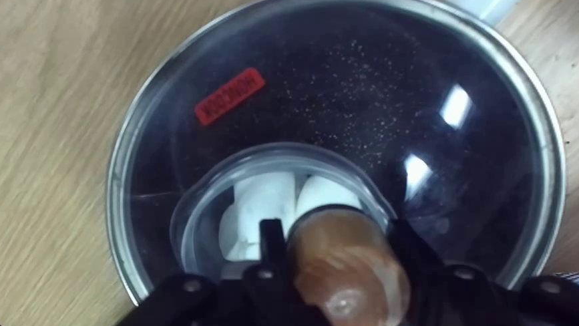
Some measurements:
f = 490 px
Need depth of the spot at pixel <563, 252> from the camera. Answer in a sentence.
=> The spot at pixel <563, 252> has a depth from the camera of 27.8 centimetres.
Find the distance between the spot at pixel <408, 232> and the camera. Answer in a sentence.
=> Seen from the camera, the spot at pixel <408, 232> lies at a depth of 15.9 centimetres.
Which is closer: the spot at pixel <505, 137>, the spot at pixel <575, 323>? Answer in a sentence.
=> Comparing the spot at pixel <505, 137> and the spot at pixel <575, 323>, the smaller distance from the camera belongs to the spot at pixel <575, 323>.
